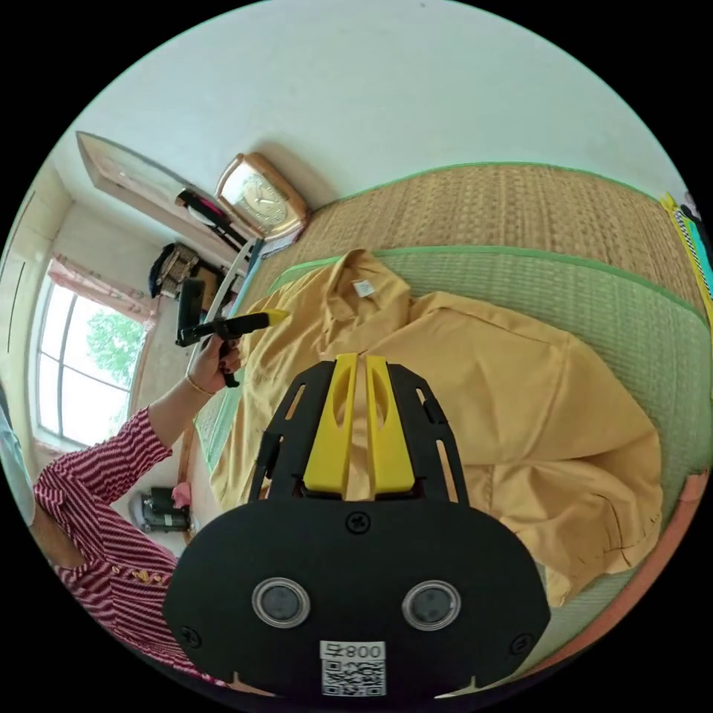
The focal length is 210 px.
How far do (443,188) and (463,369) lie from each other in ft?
1.238

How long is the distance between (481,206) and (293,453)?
421mm

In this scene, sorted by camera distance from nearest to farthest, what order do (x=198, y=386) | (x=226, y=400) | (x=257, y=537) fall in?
(x=257, y=537), (x=198, y=386), (x=226, y=400)

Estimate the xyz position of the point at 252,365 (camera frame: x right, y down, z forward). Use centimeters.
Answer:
(-27.6, 0.9, 51.4)

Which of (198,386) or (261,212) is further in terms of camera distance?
(261,212)

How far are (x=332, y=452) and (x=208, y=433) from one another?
0.778 m

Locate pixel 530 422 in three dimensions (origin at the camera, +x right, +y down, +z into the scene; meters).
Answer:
(0.175, 0.060, 0.159)

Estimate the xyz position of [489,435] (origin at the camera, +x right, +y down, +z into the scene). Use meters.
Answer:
(0.137, 0.075, 0.180)

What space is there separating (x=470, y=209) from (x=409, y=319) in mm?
236

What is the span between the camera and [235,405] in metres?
0.526

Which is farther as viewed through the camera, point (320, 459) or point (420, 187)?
point (420, 187)

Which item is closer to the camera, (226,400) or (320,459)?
(320,459)

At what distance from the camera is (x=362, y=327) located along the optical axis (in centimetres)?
30.3

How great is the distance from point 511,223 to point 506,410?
274mm

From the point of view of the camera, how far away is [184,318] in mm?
253

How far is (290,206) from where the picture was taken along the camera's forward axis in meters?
0.552

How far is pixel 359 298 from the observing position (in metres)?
0.330

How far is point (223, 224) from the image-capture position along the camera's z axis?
0.799m

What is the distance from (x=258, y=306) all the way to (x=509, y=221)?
64.5 cm

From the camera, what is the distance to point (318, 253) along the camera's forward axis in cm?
50.9

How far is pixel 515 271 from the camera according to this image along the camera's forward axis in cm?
20.6

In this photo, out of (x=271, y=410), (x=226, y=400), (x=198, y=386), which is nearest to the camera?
(x=198, y=386)

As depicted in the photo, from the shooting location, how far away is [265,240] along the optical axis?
2.608 ft
